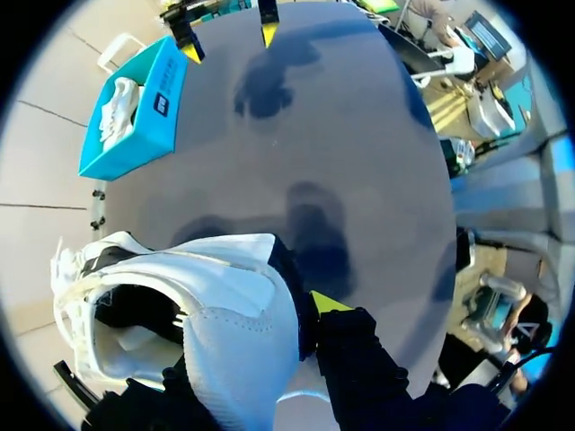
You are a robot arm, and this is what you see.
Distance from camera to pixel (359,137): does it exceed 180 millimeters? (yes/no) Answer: yes
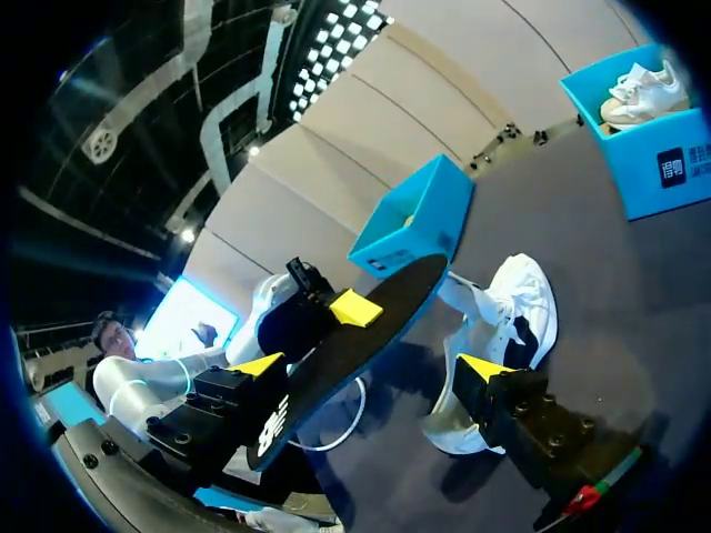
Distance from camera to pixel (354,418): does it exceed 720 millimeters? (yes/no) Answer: no
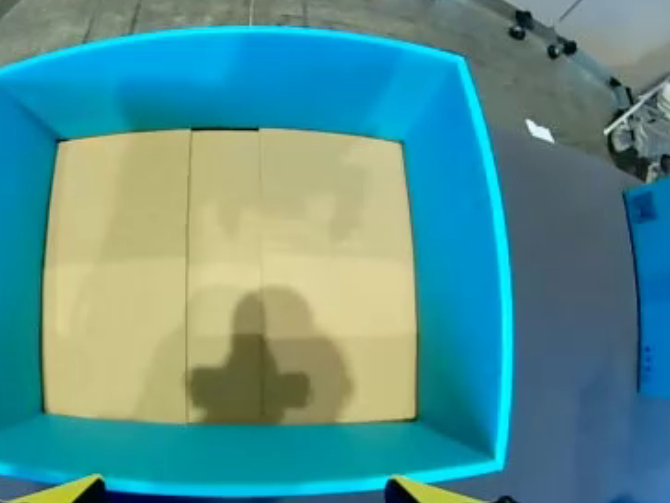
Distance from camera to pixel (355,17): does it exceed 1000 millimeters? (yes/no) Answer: yes
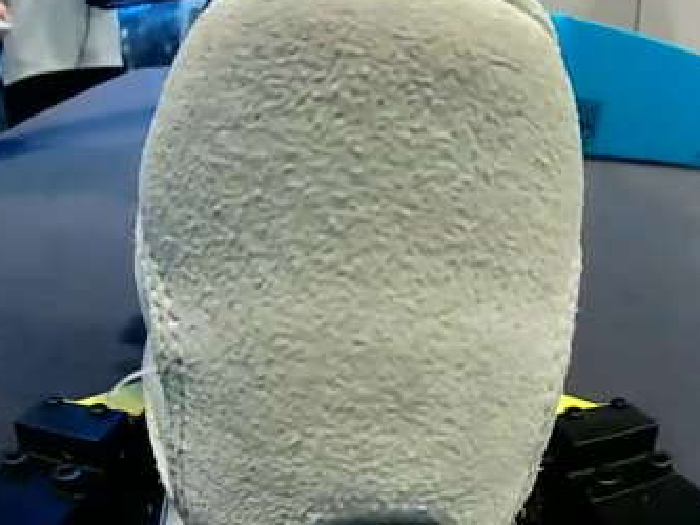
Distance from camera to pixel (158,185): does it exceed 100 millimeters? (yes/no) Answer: no
